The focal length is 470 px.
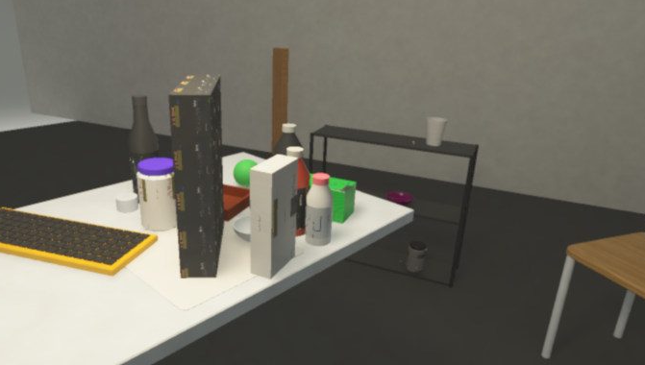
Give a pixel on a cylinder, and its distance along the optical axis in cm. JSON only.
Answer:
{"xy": [127, 203], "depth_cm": 95.1}

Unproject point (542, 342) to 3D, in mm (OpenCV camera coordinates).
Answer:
(868, 635, 1941)

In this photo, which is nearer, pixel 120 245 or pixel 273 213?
pixel 273 213

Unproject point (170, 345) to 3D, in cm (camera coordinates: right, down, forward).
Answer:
(-20.1, 21.6, 61.4)

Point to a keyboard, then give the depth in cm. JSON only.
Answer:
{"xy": [54, 240], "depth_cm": 79.5}

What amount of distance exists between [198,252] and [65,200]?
1.531 feet

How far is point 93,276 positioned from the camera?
28.81 inches

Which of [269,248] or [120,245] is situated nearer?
[269,248]

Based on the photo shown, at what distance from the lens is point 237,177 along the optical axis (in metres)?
1.098

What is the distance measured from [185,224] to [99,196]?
43.8 cm

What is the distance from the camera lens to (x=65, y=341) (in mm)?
588

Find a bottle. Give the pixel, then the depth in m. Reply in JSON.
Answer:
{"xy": [319, 211], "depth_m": 0.845}

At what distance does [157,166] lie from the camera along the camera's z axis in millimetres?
851

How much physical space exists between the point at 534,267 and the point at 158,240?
218.3 centimetres

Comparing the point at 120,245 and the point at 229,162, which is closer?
the point at 120,245

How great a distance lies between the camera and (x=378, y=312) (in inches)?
80.87

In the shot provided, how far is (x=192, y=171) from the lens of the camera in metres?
0.680

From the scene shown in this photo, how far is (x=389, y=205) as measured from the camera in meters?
1.071

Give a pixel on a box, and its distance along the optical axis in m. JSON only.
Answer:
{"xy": [198, 173], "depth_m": 0.682}

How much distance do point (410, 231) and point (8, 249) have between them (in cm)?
232.0

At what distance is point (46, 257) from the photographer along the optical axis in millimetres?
752
